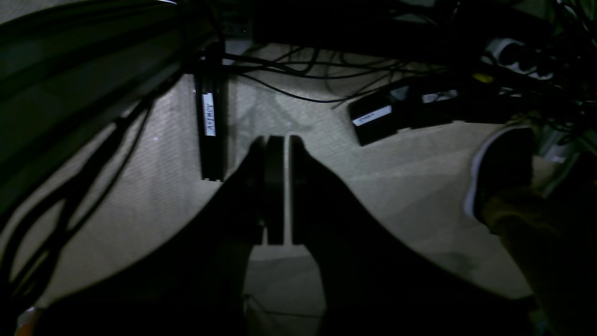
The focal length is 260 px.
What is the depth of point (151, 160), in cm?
63.3
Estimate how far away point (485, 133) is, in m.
0.599
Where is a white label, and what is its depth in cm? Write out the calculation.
Position in the image: (210, 115)
Opposite edges: (207, 93), (210, 136)
Apparent size = sqrt((210 - 207)^2 + (136 - 93)^2) = 43 px
True size: about 8.9 cm
Depth = focal length * true size / apparent size = 260 * 8.9 / 43 = 53.8 cm
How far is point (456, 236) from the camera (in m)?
0.788
